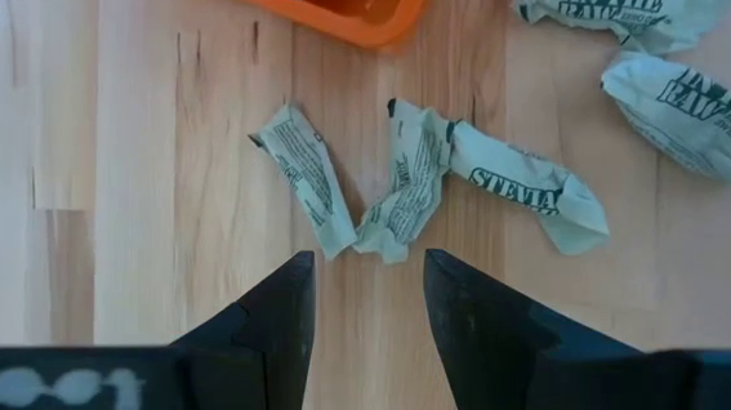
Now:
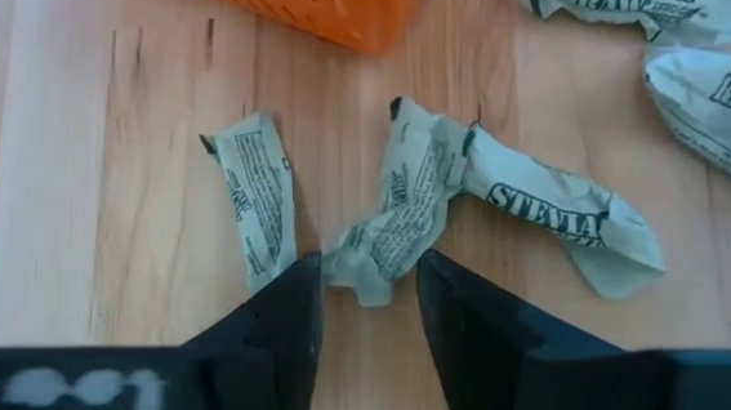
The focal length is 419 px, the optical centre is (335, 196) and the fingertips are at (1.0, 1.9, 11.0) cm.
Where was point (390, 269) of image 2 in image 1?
[403, 235]
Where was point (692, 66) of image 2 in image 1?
[642, 74]
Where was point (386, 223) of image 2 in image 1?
[396, 202]
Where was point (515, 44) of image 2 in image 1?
[506, 44]
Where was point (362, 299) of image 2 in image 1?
[386, 259]
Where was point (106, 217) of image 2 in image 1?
[181, 185]
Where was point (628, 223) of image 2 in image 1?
[578, 198]
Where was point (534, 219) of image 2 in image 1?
[505, 195]
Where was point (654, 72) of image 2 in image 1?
[608, 80]
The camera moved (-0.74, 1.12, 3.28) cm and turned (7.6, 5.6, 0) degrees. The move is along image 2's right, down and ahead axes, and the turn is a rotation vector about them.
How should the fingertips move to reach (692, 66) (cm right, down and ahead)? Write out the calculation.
Same point in image 1: (642, 74)
Lens distortion: small
Without the rotation = (642, 74) rotated by (-7.6, -5.6, 0) degrees = (576, 138)
Parallax in x = 576 − 692 = -116 px
Pixels from centre = 576 − 335 = 241 px
Depth = (focal length × move right − pixels from centre × move ahead) / parallax = (419 × (-0.74) − 241 × 3.28) / (-116) = (-310.06 − 790.48) / (-116) = -1100.54 / (-116) = 9.5 cm
Right of the camera = (x − centre x) × depth / focal length = (692 − 335) × 9.5 / 419 = 8.1 cm
Down from the camera = (y − centre y) × depth / focal length = (66 − 196) × 9.5 / 419 = -2.9 cm
From the fingertips = (right, down, depth) − fingertips = (8.1, -2.9, 9.5) − (1.0, 1.9, 11.0) = (7.1, -4.8, -1.5) cm
Between the fingers? no
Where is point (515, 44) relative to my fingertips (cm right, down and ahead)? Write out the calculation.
Same point in image 1: (506, 44)
Lens distortion: small
Without the rotation = (506, 44) rotated by (-7.6, -5.6, 0) degrees = (455, 108)
Parallax in y = 108 − 44 = 64 px
Pixels from centre = 108 − 196 = -88 px
Depth = (focal length × move down − pixels from centre × move ahead) / parallax = (419 × 1.12 − (-88) × 3.28) / 64 = (469.28 − (-288.64)) / 64 = 757.92 / 64 = 11.8 cm
Right of the camera = (x − centre x) × depth / focal length = (515 − 335) × 11.8 / 419 = 5.1 cm
Down from the camera = (y − centre y) × depth / focal length = (44 − 196) × 11.8 / 419 = -4.3 cm
From the fingertips = (right, down, depth) − fingertips = (5.1, -4.3, 11.8) − (1.0, 1.9, 11.0) = (4.1, -6.2, 0.8) cm
Between the fingers? no
